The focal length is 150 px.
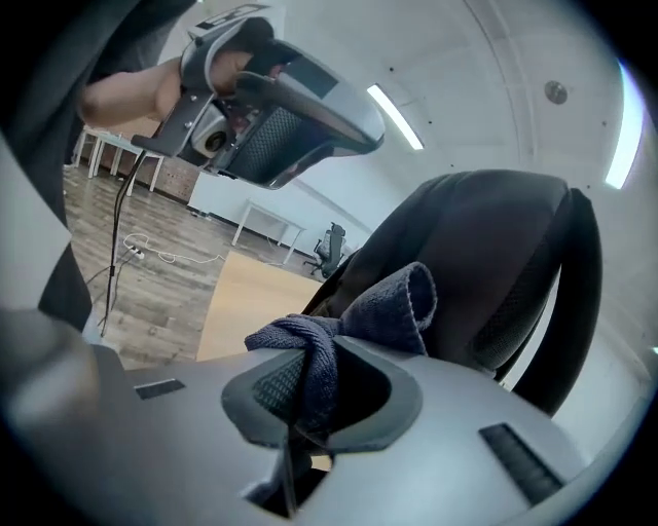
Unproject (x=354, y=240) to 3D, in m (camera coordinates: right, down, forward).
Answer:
(0.761, -0.535, 4.168)

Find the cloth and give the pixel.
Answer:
[380, 309]

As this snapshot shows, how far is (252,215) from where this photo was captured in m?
2.98

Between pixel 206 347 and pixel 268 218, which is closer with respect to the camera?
pixel 206 347

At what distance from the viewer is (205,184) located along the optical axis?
2.36 m

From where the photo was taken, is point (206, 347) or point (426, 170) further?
point (426, 170)

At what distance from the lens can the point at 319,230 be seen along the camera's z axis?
12.211 ft

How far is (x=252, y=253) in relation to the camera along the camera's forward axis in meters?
2.43

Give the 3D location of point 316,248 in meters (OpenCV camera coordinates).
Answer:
(-0.223, -0.275, 3.415)

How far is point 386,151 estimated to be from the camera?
3106 millimetres

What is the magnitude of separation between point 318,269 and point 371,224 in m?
1.98

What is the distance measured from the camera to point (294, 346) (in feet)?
0.28

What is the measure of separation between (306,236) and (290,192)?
1091 mm

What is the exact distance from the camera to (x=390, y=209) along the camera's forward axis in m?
4.05

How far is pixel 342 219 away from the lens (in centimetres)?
377.7

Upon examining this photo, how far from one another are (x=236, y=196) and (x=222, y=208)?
37.7cm

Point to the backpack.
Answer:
(483, 258)

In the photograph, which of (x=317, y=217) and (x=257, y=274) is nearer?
(x=257, y=274)

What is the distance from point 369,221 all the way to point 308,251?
1805 millimetres
